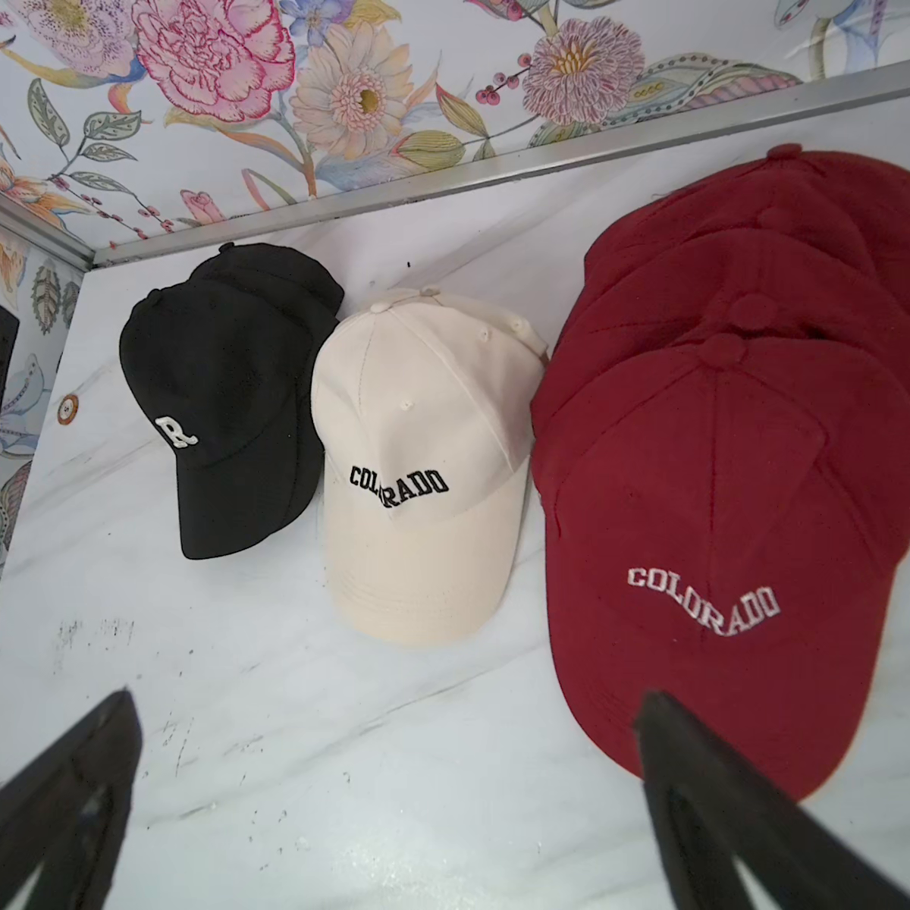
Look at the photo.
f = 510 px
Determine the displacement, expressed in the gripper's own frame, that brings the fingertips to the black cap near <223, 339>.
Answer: Left 142 millimetres, down 37 millimetres, forward 359 millimetres
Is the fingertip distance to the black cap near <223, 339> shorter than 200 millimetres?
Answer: No
